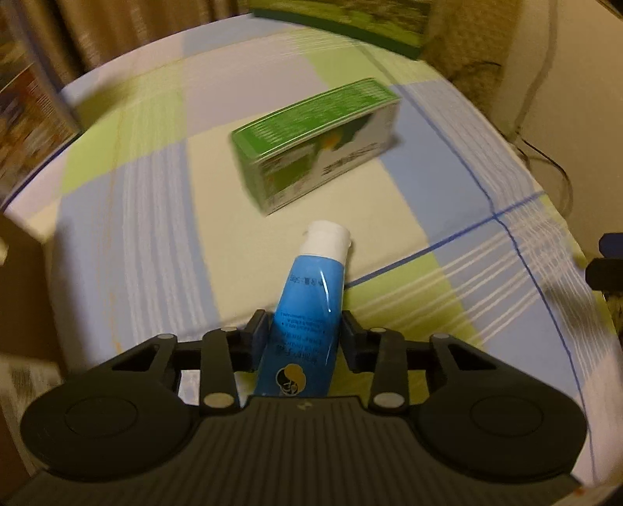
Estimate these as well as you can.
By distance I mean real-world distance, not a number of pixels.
the point at (388, 113) / the point at (138, 141) distance: 8.8in.
the point at (238, 81) range from camera: 10.4in.
farthest of the point at (318, 48) and the point at (198, 229): The point at (318, 48).
est. distance the point at (238, 81) to the point at (173, 218): 6.7in.
